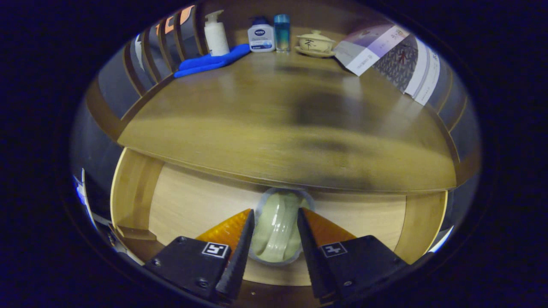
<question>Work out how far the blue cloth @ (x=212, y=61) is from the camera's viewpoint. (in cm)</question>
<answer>17.5</answer>
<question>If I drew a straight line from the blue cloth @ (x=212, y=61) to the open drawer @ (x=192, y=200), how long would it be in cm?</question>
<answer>28.2</answer>
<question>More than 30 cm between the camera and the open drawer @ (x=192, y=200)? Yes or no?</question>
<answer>No.</answer>
